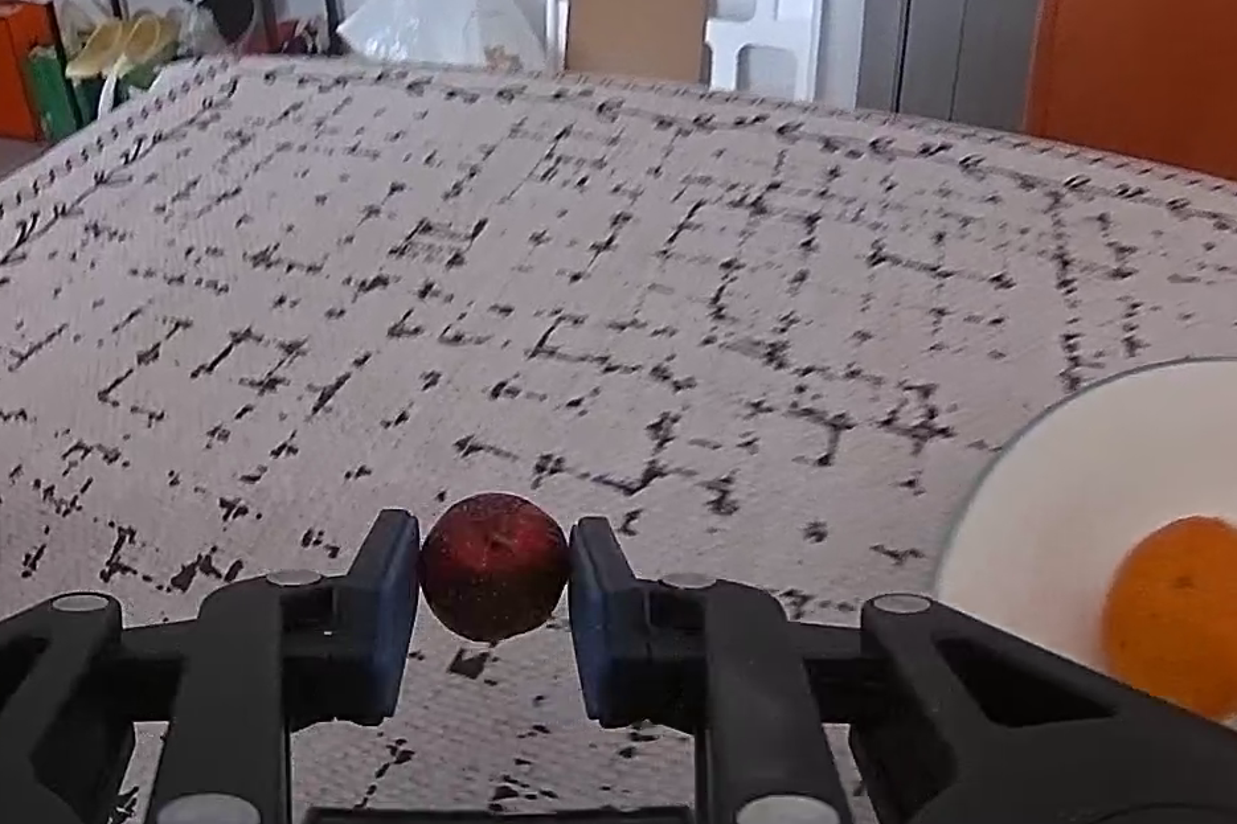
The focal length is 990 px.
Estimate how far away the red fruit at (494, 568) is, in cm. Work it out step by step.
Real size ≈ 1.9 cm
Opposite edges: (494, 495), (494, 642)
Size in the image = 642 − 495 = 147 px
Distance = focal length × real size / size in the image = 990 × 1.9 / 147 = 12.8 cm
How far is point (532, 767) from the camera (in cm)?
17.9
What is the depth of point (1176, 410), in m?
0.194
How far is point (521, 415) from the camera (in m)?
0.259
